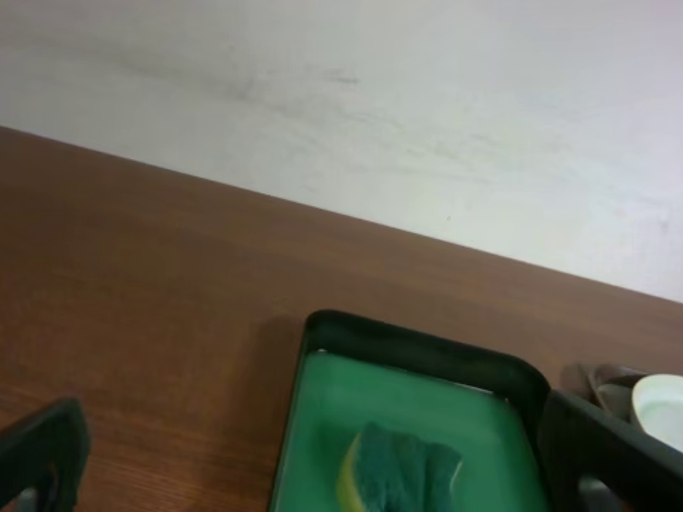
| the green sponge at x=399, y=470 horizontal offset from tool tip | Right by 4.7 centimeters |
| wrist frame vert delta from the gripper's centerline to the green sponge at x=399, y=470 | Down by 15.0 centimeters |
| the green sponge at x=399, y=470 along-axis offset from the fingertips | 11.0 centimeters |
